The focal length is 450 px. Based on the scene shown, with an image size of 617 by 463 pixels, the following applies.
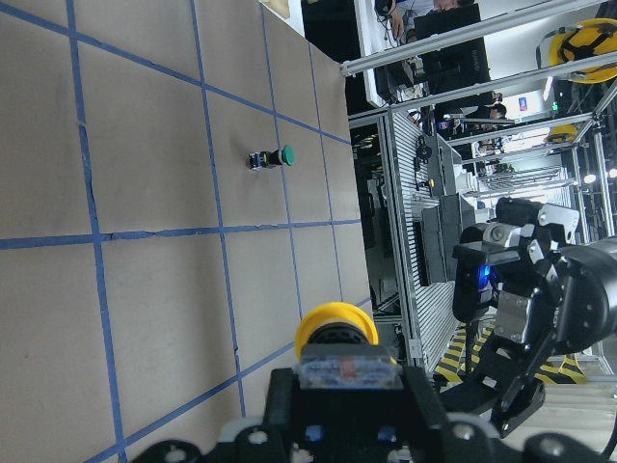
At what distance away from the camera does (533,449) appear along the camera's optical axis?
0.337 ft

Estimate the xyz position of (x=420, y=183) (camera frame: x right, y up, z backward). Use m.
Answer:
(0.554, 0.251, -2.262)

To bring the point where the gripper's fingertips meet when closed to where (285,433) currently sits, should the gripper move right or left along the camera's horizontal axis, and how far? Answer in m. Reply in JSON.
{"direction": "left", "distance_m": 0.019}

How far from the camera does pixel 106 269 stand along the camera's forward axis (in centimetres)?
52.6

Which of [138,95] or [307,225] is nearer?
[138,95]

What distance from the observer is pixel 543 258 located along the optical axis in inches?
11.06

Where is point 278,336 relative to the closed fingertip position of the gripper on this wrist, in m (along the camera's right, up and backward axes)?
(-0.076, -0.140, -0.698)

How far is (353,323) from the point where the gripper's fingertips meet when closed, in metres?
0.041

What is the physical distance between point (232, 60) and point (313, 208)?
0.392 metres

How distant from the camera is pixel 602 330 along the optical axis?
0.291m

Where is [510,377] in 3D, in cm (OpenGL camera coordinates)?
(12.6, -9.1, -28.2)

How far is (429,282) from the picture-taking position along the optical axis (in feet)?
6.690

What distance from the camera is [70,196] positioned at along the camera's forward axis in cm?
49.4

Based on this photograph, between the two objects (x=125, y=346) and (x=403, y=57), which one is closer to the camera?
(x=125, y=346)

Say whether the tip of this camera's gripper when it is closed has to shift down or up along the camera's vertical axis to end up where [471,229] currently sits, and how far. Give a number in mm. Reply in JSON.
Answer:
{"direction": "up", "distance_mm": 60}

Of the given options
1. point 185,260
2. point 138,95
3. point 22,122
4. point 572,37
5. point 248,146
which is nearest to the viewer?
point 22,122

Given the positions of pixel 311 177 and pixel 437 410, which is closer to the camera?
pixel 437 410

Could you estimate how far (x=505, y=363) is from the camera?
0.948ft

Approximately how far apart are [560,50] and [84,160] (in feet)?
5.903

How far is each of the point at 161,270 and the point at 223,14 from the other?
0.497 meters

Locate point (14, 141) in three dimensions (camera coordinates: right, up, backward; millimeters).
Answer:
(-296, 92, -445)

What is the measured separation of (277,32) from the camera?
1.009m

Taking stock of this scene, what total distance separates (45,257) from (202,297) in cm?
25.1

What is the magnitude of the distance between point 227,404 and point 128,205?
0.343 metres

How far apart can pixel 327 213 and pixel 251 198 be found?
14.04 inches

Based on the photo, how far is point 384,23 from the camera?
2306 mm

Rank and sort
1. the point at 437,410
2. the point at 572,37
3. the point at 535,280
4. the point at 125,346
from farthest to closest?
the point at 572,37
the point at 125,346
the point at 535,280
the point at 437,410
